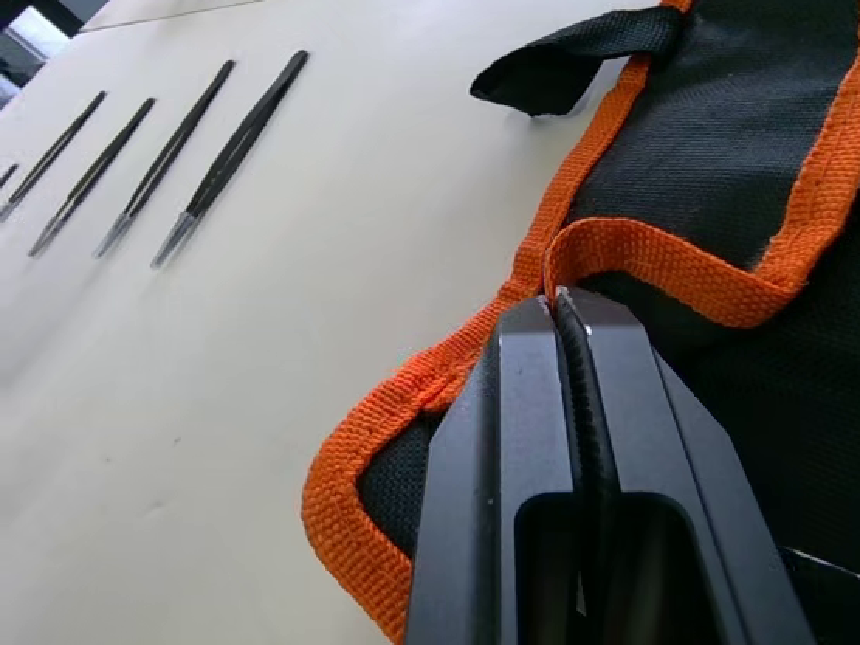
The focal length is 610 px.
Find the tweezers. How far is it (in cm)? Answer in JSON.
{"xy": [157, 172], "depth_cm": 28.7}
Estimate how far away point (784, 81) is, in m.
0.120
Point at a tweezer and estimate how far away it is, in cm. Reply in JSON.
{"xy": [239, 144], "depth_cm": 25.8}
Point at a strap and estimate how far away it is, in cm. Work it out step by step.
Pixel: (538, 79)
Edge pixels: (498, 103), (679, 12)
Apparent size = sqrt((679 - 498)**2 + (103 - 12)**2) = 203 px
True size ~ 5.1 cm
Distance from the camera = focal length * true size / apparent size = 610 * 5.1 / 203 = 15.3 cm
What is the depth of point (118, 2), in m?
0.584
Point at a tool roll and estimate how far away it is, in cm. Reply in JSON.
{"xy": [786, 217], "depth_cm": 9.9}
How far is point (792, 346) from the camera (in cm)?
9.2
